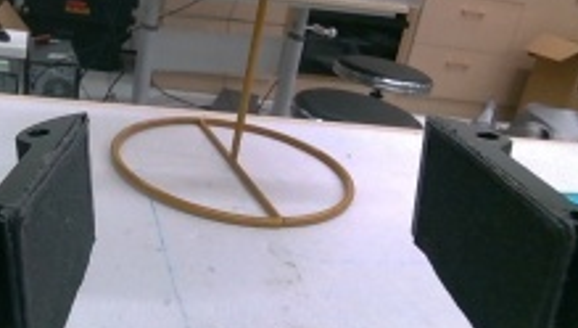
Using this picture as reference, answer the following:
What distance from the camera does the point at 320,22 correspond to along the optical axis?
298.1cm

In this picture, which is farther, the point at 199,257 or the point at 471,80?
the point at 471,80

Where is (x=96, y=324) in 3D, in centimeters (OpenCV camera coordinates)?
(-7.5, 6.2, 21.7)

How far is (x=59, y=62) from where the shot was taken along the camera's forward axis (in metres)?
1.595

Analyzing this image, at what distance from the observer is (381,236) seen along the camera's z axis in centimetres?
33.9

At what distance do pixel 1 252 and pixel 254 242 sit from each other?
237 millimetres

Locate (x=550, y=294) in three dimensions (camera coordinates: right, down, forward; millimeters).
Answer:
(32, 16, 77)

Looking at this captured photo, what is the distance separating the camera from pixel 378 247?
1.074 ft

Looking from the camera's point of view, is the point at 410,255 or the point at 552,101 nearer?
the point at 410,255

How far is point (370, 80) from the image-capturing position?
1831 mm

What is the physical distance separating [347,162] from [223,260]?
18.2 cm

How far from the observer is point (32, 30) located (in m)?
2.556

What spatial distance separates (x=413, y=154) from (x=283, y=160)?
127 mm

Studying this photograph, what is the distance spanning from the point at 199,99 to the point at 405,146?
2.251m

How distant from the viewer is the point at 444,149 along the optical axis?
102mm

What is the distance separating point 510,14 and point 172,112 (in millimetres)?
3041

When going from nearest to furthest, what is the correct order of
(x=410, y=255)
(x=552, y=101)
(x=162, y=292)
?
(x=162, y=292)
(x=410, y=255)
(x=552, y=101)

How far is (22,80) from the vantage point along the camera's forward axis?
1.474 metres

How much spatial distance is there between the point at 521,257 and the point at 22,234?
0.065 m

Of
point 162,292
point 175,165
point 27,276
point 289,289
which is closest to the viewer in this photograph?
point 27,276

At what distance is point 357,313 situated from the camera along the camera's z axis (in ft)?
0.871

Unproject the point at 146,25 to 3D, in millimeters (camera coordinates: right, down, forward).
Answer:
(-476, -462, 1847)

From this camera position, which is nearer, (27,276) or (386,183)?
(27,276)
